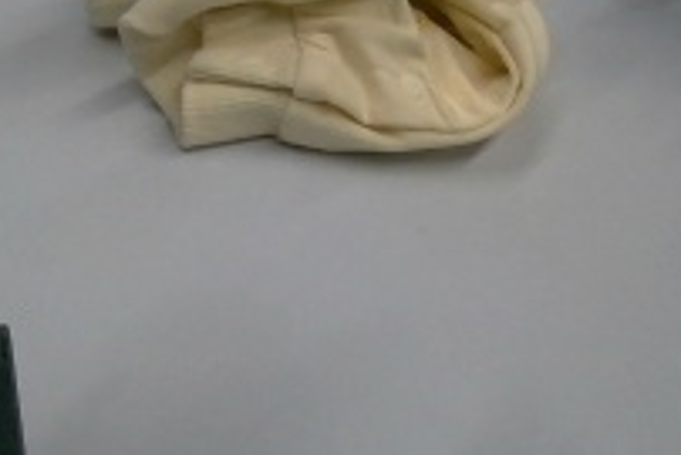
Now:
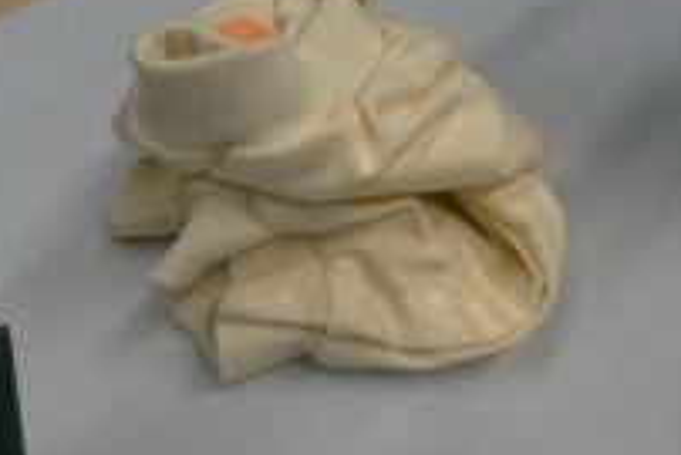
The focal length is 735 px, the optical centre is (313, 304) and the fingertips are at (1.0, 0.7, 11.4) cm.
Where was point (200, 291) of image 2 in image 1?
[173, 63]
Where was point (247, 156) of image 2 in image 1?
out of view
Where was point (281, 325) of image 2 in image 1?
[249, 84]
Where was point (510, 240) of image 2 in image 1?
[490, 41]
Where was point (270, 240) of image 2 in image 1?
[247, 5]
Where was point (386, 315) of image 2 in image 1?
[356, 87]
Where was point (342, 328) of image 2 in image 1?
[309, 89]
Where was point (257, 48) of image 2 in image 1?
out of view
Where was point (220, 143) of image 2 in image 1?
out of view
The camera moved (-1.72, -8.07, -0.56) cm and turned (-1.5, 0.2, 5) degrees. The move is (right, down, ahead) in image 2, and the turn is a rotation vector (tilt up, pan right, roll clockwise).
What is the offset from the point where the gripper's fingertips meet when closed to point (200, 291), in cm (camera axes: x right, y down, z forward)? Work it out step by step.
Match in image 1: (173, 63)
Lens distortion: small
Without the rotation = (173, 63) rotated by (1.5, -0.2, -5) degrees = (148, 55)
Shift in y = 55 - 291 = -236 px
Pixels from centre = 55 - 304 = -249 px
Depth = (focal length × move down - pixels from centre × move ahead) / shift = (735 × (-8.07) - (-249) × (-0.56)) / (-236) = (-5931.45 - 139.44) / (-236) = -6070.89 / (-236) = 25.7 cm
Right of the camera = (x - centre x) × depth / focal length = (200 - 313) × 25.7 / 735 = -4.0 cm
Down from the camera = (y - centre y) × depth / focal length = (291 - 304) × 25.7 / 735 = -0.5 cm
From the fingertips = (right, down, depth) - fingertips = (-4.0, -0.5, 25.7) - (1.0, 0.7, 11.4) = (-5.0, -1.2, 14.3) cm
Between the fingers? no
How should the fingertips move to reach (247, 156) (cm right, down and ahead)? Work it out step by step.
Match in image 1: out of view, so can't triangulate
Depth ≈ 21.3 cm
Right of the camera = (x - centre x) × depth / focal length = (247 - 313) × 21.3 / 735 = -1.9 cm
Down from the camera = (y - centre y) × depth / focal length = (156 - 304) × 21.3 / 735 = -4.3 cm
From the fingertips = (right, down, depth) - fingertips = (-1.9, -4.3, 21.3) - (1.0, 0.7, 11.4) = (-2.9, -5.0, 9.9) cm
Between the fingers? no
